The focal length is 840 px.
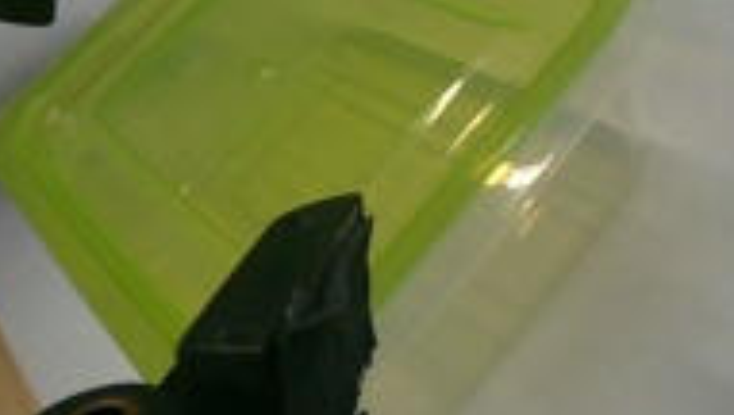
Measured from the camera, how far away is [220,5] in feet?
0.787

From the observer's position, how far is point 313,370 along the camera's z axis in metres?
0.081

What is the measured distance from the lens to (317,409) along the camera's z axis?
0.273 ft

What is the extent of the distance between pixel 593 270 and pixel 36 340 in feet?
0.557

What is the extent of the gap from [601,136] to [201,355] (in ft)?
0.436

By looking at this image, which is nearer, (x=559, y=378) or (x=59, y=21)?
(x=559, y=378)

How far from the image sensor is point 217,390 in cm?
7.5

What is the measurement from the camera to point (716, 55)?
0.180m

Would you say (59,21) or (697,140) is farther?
(59,21)

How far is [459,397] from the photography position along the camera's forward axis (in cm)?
16.8

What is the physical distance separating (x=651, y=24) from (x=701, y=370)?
0.093m

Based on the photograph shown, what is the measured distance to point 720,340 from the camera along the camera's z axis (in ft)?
0.469

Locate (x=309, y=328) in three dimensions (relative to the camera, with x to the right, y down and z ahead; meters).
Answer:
(-0.005, 0.011, 0.080)

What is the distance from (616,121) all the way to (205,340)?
134 mm

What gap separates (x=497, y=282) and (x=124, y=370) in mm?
108

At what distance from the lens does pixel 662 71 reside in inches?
7.33

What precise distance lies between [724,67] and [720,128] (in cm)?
1.8

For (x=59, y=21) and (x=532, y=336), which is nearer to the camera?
(x=532, y=336)

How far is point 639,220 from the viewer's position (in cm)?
16.7

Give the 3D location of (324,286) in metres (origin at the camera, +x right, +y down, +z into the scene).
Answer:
(-0.004, 0.008, 0.085)

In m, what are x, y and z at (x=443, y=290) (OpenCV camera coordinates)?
(0.017, 0.018, 0.185)
